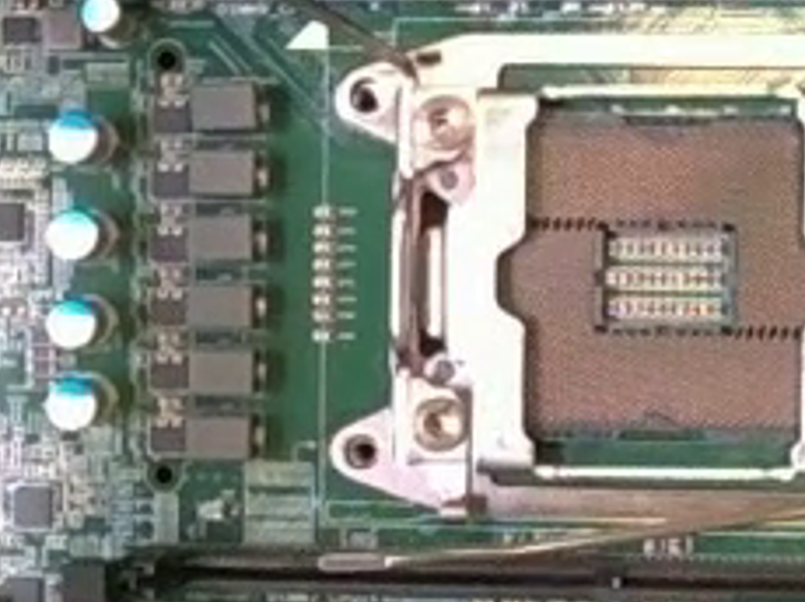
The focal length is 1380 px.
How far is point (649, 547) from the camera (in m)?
0.218
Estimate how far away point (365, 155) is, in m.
0.220
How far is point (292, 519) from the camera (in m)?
0.222
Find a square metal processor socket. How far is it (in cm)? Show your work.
Pixel: (670, 278)
Edges: (666, 516), (670, 36)
Size in the image = √((670 − 666)² + (516 − 36)²) = 480 px
True size ≈ 7.5 cm
Distance = focal length × true size ÷ size in the image = 1380 × 7.5 ÷ 480 = 21.6 cm
